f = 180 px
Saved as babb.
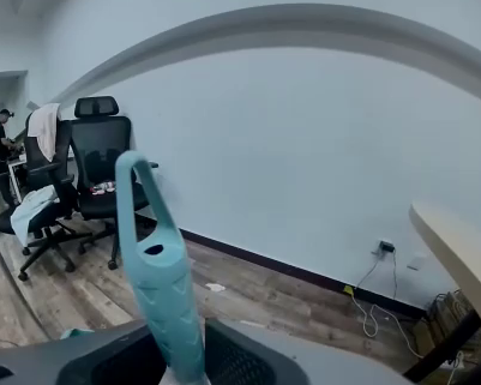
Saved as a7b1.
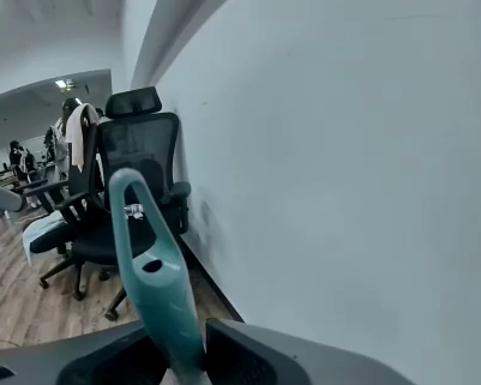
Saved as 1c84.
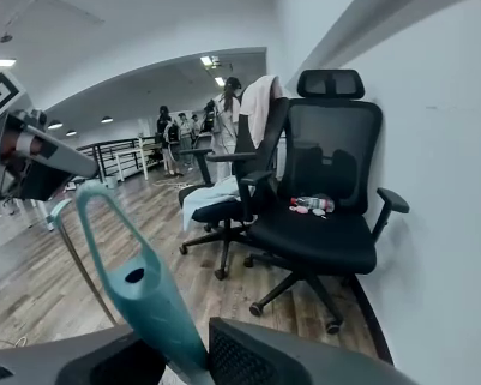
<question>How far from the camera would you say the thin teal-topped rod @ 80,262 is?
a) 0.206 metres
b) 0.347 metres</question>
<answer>b</answer>
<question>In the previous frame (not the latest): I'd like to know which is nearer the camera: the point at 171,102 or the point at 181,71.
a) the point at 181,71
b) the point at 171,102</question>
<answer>a</answer>
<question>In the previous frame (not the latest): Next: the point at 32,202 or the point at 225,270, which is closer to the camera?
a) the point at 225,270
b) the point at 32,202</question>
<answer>a</answer>
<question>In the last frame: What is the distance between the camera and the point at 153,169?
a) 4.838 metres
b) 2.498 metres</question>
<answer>a</answer>
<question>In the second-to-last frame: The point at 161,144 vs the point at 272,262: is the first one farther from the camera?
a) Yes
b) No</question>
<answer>a</answer>
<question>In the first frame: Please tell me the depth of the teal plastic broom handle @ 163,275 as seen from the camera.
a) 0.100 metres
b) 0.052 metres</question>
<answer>b</answer>
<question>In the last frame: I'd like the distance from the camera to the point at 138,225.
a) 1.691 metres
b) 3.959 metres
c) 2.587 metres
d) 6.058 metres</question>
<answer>a</answer>
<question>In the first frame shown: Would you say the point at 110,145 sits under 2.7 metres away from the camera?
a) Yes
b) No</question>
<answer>a</answer>
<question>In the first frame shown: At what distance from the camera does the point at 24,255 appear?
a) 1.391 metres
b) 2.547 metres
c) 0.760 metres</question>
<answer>c</answer>
